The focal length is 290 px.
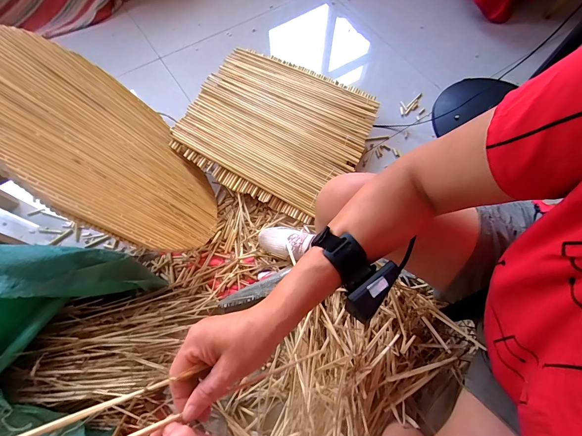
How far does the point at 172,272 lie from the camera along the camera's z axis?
800 millimetres

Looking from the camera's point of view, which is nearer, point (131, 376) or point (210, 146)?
point (131, 376)

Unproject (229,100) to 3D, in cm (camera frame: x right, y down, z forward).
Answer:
(-19.8, -38.0, 94.7)

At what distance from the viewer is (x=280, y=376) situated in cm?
69.8

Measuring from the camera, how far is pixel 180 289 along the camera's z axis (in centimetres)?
75.8

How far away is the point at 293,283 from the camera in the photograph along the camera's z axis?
0.295m

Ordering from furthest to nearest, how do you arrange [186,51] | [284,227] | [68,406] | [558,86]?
[186,51] > [284,227] > [68,406] > [558,86]

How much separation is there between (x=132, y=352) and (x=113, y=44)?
46.44 inches

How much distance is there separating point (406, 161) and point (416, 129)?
802mm

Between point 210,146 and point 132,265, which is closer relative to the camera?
point 132,265

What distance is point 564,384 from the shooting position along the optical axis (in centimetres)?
23.8

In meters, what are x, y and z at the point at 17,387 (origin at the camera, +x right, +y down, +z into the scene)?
(-0.564, 0.350, 0.603)

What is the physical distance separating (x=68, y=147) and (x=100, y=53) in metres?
0.926

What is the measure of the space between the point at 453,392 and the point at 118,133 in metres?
0.992

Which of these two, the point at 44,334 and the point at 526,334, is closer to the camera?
the point at 526,334

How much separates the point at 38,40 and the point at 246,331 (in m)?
0.796

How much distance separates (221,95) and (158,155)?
323 mm

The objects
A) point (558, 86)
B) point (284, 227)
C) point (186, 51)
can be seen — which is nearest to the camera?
point (558, 86)

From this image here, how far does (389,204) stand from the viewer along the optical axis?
31.7 cm

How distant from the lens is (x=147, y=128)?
0.816 metres

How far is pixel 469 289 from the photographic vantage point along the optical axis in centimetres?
46.5

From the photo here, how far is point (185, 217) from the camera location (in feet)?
2.282

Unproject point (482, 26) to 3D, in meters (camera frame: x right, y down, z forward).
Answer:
(0.828, -0.830, 1.266)
